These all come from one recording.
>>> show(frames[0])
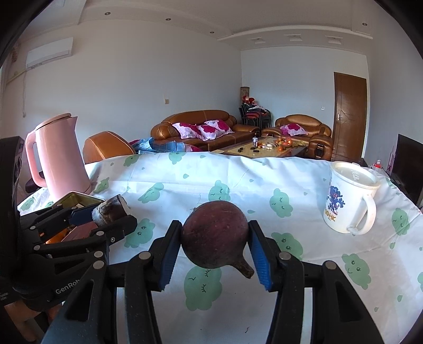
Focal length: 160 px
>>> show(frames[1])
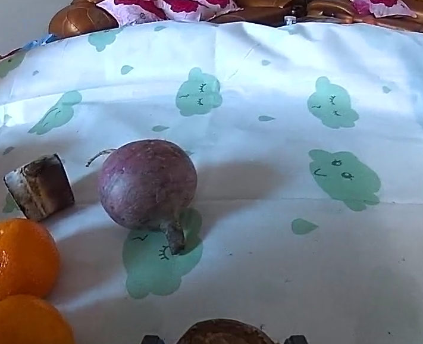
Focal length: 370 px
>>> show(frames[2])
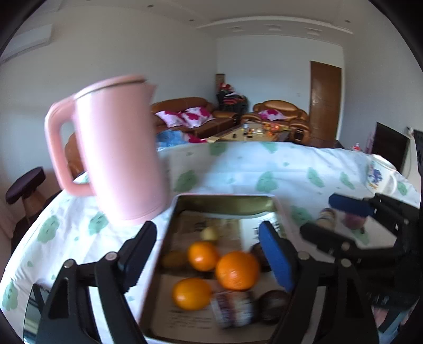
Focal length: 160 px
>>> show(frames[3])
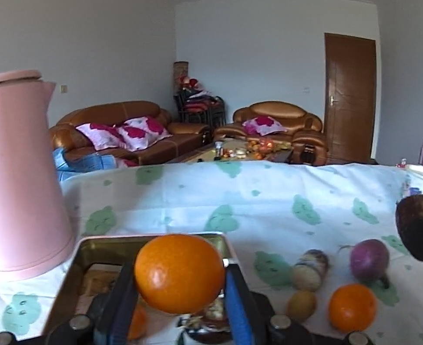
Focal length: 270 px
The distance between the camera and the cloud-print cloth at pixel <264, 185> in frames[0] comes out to 1.0 ft.
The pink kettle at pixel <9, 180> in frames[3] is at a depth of 0.7 ft.
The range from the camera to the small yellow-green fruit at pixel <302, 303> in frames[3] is 0.7 ft.
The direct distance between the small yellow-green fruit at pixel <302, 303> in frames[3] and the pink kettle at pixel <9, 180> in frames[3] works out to 1.0 ft.
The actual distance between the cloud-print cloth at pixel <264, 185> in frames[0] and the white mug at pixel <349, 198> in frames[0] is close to 0.6 ft.
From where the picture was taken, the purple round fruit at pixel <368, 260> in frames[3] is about 0.8 ft away.
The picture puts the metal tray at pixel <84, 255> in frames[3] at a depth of 0.8 ft.
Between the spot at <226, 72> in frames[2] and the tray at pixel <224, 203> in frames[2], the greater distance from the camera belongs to the spot at <226, 72> in frames[2].
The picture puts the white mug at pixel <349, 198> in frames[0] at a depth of 0.6 ft.
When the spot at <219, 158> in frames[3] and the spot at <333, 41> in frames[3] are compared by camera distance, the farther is the spot at <333, 41> in frames[3].
